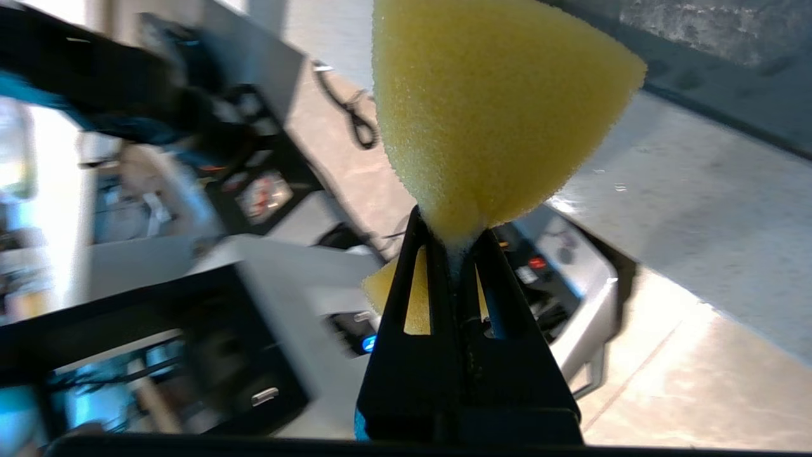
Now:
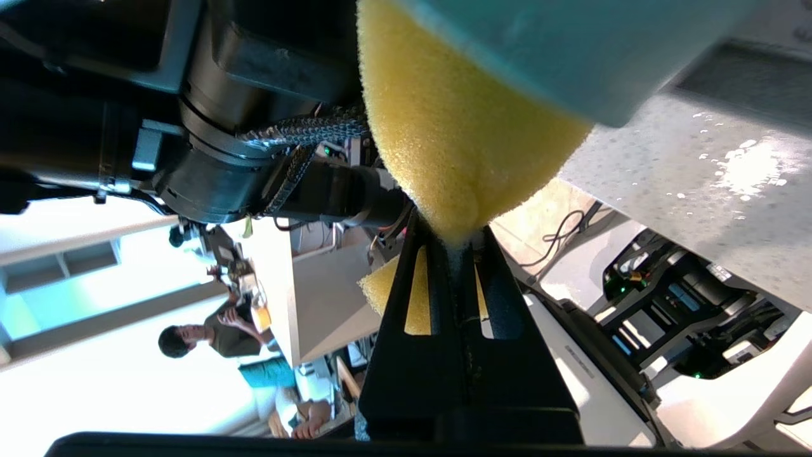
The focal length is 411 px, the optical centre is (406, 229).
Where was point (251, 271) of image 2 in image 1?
[22, 246]
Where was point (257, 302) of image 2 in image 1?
[27, 284]
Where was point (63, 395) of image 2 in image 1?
out of view
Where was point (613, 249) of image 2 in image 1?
hidden
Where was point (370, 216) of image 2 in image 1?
[201, 147]
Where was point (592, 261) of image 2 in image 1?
hidden
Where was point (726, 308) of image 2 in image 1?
[527, 309]
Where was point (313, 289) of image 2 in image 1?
[115, 278]
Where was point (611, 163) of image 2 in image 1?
hidden
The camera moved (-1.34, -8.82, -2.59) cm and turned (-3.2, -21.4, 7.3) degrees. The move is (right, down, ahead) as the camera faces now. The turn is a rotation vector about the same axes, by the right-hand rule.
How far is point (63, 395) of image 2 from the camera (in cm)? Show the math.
In image 1: out of view, so can't triangulate
Estimated depth ≈ 352.8 cm
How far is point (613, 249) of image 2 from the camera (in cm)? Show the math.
In image 1: hidden, so can't triangulate
Estimated depth ≈ 101.7 cm
